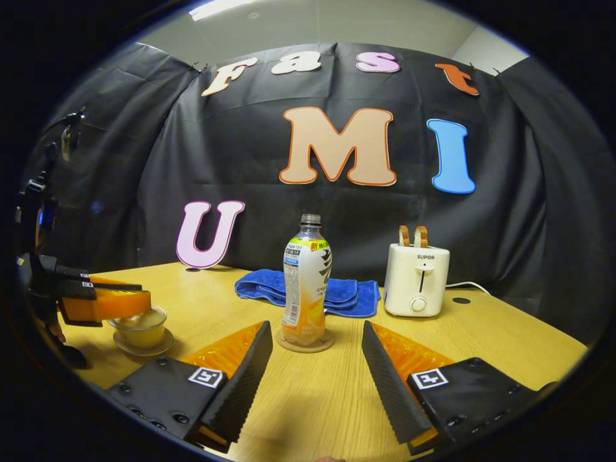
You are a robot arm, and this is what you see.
Operator: If you walked around to the far side and faced the camera, would the white toaster be on your left or right relative to the bottle near (306, 258)?
Robot: left
Operator: Sweeping your eyes left to right across the picture, which one do you see second, the bottle near (306, 258) or the white toaster?
Robot: the white toaster
Operator: If the bottle near (306, 258) were picked up and set down right beside the white toaster, would it have moved mostly away from the camera or toward the camera?
Robot: away from the camera
Operator: Suppose someone insists the bottle near (306, 258) is not closer to the camera than the white toaster. Are they right or wrong?
Robot: wrong
